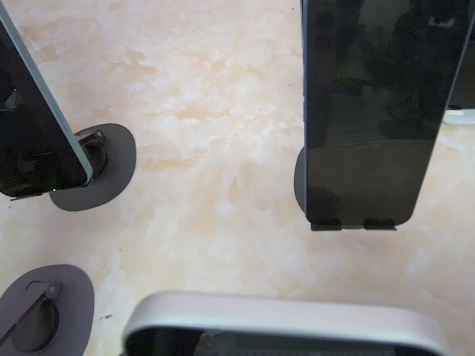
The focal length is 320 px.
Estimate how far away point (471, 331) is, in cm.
20.9
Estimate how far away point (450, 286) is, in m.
0.222
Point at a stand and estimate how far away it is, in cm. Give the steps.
Position in the image: (108, 142)
Edges: (79, 210), (117, 124)
Size in the image = sqrt((117 - 79)^2 + (210 - 124)^2) = 94 px
Actual size: about 8.3 cm
Distance = focal length * actual size / size in the image = 320 * 8.3 / 94 = 28.3 cm
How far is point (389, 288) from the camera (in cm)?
22.6
